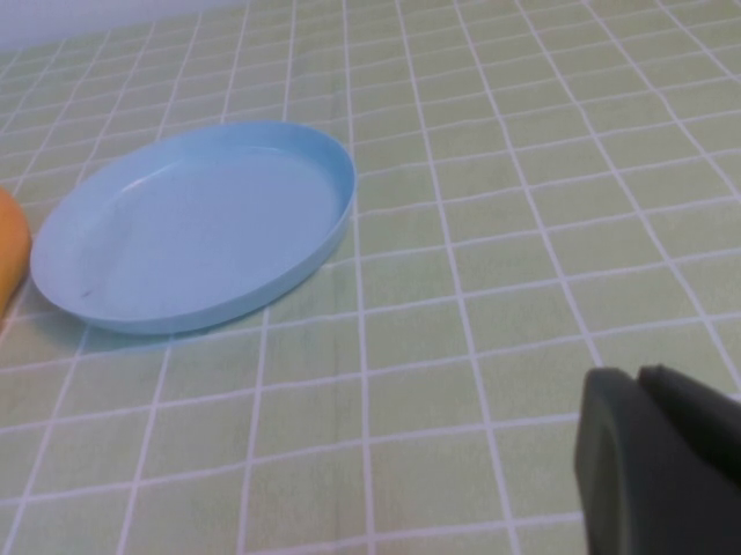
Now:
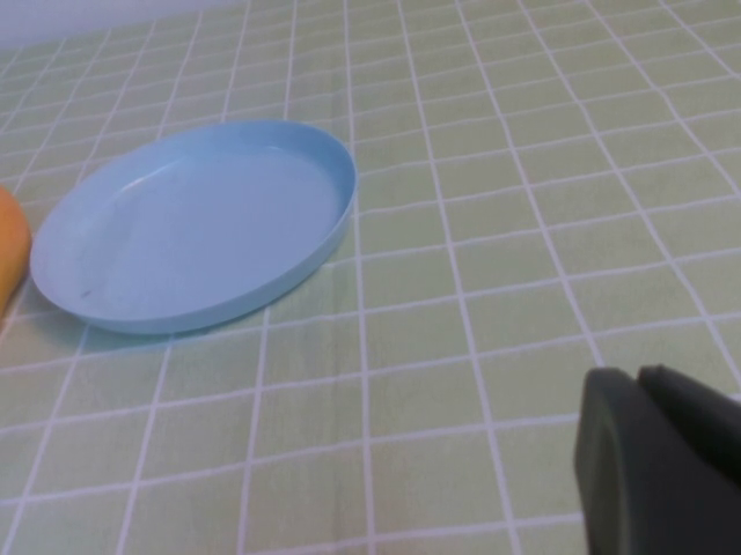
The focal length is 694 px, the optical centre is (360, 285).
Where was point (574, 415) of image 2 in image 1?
[574, 415]
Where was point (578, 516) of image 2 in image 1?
[578, 515]
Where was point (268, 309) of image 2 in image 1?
[267, 309]
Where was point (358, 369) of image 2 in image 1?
[358, 369]
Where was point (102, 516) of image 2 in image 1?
[102, 515]
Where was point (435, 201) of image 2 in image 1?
[435, 202]
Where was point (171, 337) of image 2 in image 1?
[171, 337]
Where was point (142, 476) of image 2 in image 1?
[143, 476]
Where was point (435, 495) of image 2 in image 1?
[435, 494]
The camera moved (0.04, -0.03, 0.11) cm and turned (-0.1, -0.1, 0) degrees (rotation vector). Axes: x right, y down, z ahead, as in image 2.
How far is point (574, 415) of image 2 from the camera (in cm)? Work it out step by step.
In image 1: (574, 415)
Lens distortion: small
With the camera's turn undone = (574, 415) rotated by (0.1, 0.1, 0) degrees = (575, 414)
Disparity in x = 575 - 574 = 1 px, too small to triangulate
Depth: about 27.4 cm
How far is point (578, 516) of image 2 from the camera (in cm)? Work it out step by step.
In image 1: (578, 515)
Lens distortion: small
With the camera's turn undone = (578, 515) rotated by (0.1, 0.1, 0) degrees = (579, 514)
Disparity in y = 514 - 516 = -2 px, too small to triangulate
Depth: about 24.3 cm
